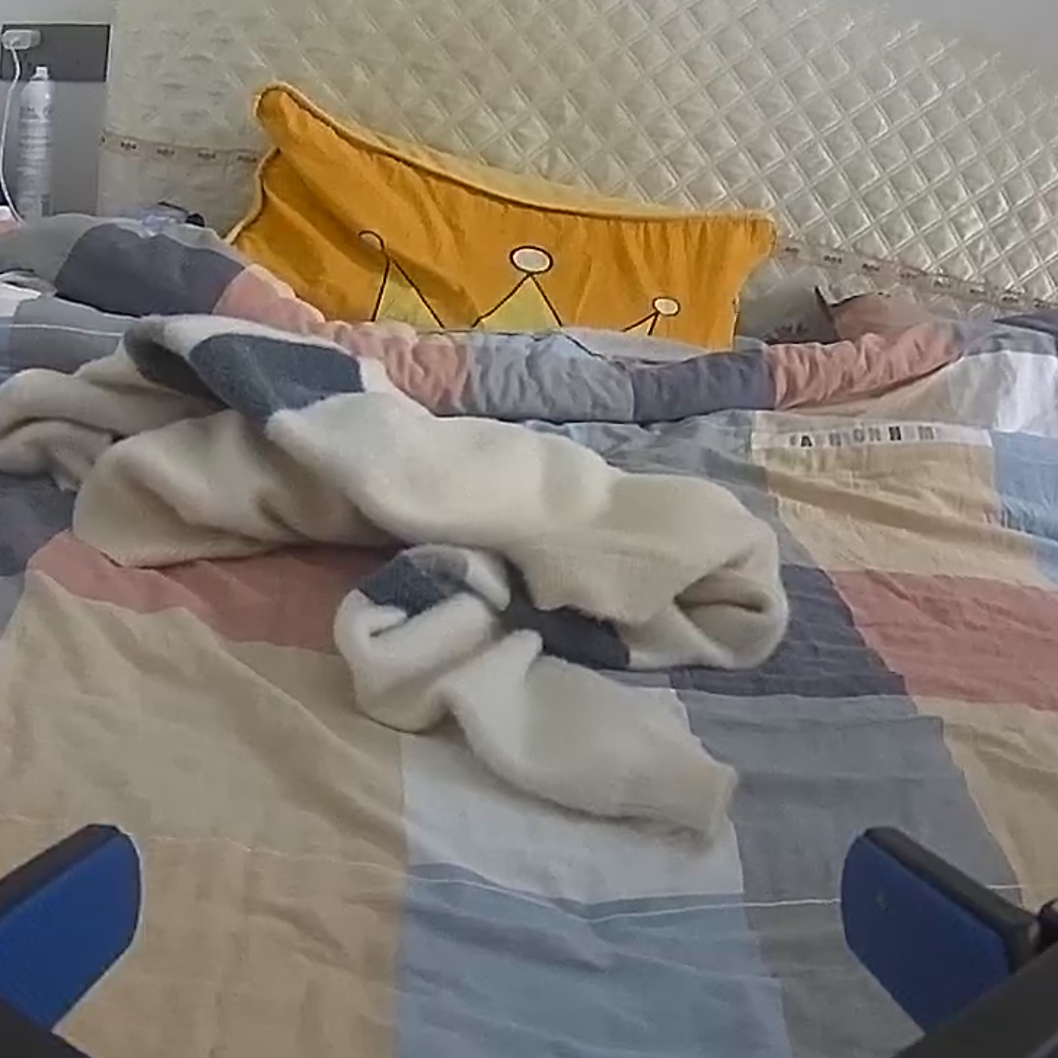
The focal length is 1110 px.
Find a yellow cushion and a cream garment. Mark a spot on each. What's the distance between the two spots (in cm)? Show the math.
Yellow cushion: at (497, 247), depth ≈ 130.5 cm
Cream garment: at (439, 545), depth ≈ 70.8 cm
Offset in the image plane ≈ 38.6 cm
Depth offset = 130.5 - 70.8 = 59.7 cm
Total distance = √(offset in the image plane² + depth offset²) = √(38.6² + 59.7²) = 71.1 cm
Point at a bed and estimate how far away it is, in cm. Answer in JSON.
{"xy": [235, 691], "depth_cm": 60.6}
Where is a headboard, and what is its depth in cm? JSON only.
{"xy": [786, 93], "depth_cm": 136.7}
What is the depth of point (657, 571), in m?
0.708
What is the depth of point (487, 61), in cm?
136.1
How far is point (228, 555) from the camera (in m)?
0.752
